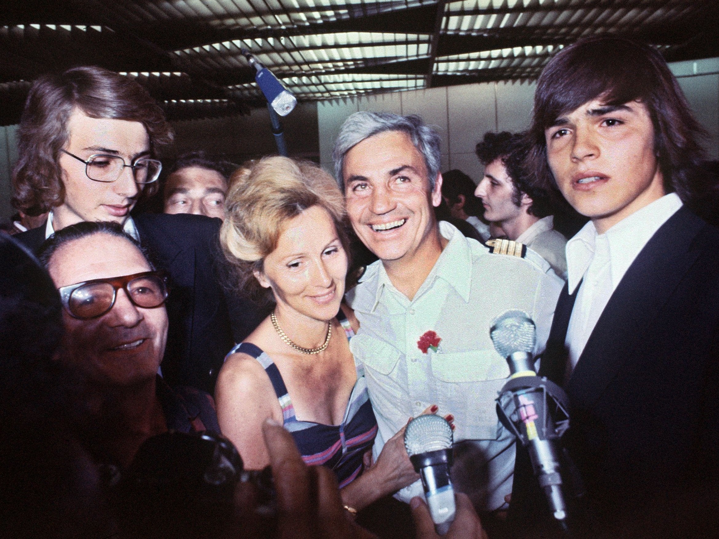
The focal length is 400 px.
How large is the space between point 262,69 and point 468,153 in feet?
13.3

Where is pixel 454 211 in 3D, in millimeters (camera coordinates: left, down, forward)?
(-830, -505, 3482)

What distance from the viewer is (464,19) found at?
1.80 m

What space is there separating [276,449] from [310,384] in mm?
447

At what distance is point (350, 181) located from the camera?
45.0 inches

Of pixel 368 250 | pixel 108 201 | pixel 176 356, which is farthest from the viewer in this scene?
pixel 368 250

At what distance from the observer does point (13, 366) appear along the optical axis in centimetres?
52

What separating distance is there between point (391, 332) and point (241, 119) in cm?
420

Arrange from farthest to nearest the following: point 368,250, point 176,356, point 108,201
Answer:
point 368,250 > point 176,356 > point 108,201

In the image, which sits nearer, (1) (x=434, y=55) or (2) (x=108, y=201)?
(2) (x=108, y=201)

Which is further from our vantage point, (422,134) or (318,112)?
(318,112)

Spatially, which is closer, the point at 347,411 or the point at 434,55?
the point at 347,411

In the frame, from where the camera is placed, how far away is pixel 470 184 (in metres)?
3.67

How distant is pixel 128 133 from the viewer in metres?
0.80

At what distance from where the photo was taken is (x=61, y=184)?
2.39 feet

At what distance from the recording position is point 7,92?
1029mm

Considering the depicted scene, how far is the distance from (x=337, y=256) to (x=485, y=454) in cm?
67

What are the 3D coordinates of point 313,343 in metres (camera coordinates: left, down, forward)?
(0.12, 0.19, 1.00)

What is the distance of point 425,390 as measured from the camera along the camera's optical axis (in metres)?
1.07

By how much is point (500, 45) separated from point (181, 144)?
2830 millimetres

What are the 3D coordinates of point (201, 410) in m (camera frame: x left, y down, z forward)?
(0.31, 0.28, 0.78)

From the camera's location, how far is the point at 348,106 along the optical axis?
2.03 m

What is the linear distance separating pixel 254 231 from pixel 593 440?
2.61 feet
